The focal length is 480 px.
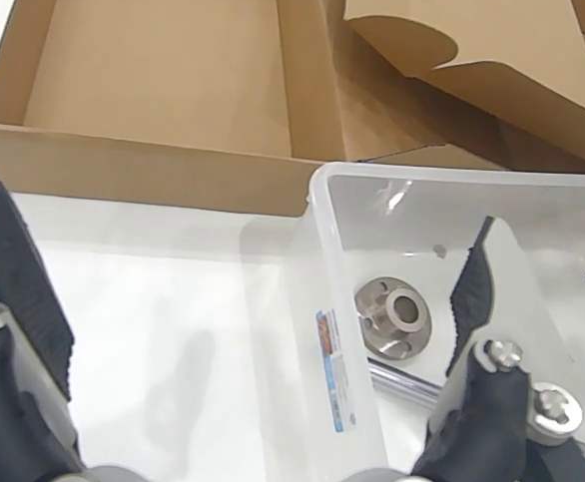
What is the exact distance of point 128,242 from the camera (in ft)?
1.02

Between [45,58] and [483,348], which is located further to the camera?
[45,58]

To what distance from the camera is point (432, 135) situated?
37.7cm

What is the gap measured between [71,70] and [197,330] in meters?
0.23

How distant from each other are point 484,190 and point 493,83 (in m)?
0.07

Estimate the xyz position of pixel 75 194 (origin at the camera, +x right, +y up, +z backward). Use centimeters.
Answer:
(-14.7, 3.1, -30.7)

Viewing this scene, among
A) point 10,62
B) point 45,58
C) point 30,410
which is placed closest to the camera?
point 30,410

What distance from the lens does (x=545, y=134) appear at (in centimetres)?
35.9

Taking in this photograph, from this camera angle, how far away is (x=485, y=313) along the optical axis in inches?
3.94

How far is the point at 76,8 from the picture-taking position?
0.37 meters

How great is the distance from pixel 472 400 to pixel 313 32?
0.35 meters

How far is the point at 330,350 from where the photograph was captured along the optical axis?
250mm

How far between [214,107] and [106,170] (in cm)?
12.7

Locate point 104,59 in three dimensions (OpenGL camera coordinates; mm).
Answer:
(-152, 148, -363)

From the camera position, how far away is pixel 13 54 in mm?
285

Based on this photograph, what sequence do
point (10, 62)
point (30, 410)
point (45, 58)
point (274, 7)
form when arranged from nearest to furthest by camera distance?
point (30, 410), point (10, 62), point (45, 58), point (274, 7)

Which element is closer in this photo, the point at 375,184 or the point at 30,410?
the point at 30,410

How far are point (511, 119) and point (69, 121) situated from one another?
32.0 centimetres

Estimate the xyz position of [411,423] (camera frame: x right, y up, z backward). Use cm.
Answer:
(7.7, -11.8, -33.2)

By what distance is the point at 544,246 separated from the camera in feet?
1.39

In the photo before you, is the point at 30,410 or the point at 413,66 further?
the point at 413,66

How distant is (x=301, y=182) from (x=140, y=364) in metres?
0.15

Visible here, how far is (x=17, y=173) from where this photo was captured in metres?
0.28
